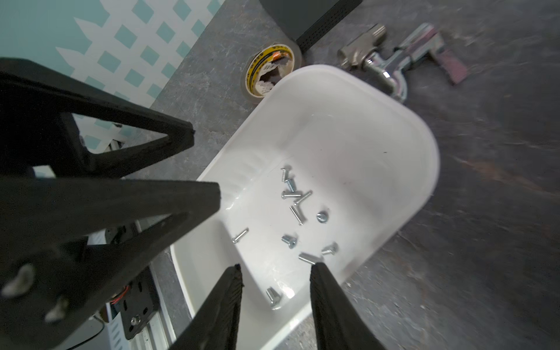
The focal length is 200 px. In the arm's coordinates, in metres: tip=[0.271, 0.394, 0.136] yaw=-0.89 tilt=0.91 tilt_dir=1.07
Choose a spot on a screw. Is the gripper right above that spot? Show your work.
Screw: pixel (310, 192)
Spot straight below the gripper: (329, 263)
Offset right in the image ≈ -0.016 m
Offset up in the image ≈ 0.071 m
Image right, in the arm's axes = (cos(yaw), sin(yaw)) = (cos(-0.89), sin(-0.89)) = (0.629, -0.777)
Image up, in the arm's axes = (-sin(yaw), cos(yaw)) = (0.777, 0.629)
Move = offset right · image right + offset up · image up = -0.016 · (0.629, -0.777) + 0.071 · (0.777, 0.629) = (0.045, 0.057) m
New position = tip + move = (0.271, 0.394) + (0.045, 0.057) = (0.316, 0.451) m
Length of the move = √(0.045² + 0.057²) = 0.073 m
Lined up (within 0.02 m)? 0.073 ≥ 0.02, so no
